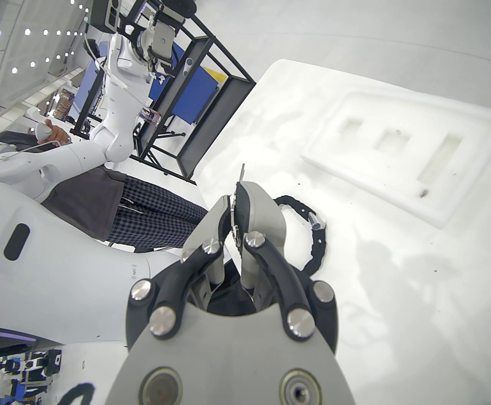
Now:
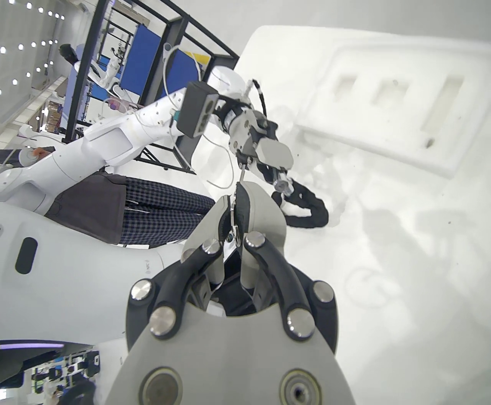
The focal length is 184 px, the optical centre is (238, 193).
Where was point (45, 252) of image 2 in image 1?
[36, 241]
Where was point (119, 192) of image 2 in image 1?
[116, 188]
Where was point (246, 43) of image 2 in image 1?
[264, 71]
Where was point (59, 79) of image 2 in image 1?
[77, 70]
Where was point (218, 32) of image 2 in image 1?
[238, 55]
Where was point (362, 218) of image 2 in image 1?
[354, 255]
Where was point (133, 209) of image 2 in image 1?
[128, 207]
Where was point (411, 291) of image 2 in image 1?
[393, 333]
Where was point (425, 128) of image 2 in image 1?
[421, 178]
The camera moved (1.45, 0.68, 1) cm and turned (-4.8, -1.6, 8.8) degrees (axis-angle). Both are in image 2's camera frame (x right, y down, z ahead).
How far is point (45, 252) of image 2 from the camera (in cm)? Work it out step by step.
Same point in image 1: (36, 241)
Lens distortion: too large to triangulate
Depth by eye ≈ 30.5 cm
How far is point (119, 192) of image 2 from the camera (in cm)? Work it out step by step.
Same point in image 1: (116, 188)
Lens distortion: small
With the camera's turn undone = (116, 188) rotated by (4.8, 1.6, -8.8) degrees = (123, 191)
Disparity in x = 123 - 119 = 4 px, too small to triangulate
Depth by eye ≈ 85.6 cm
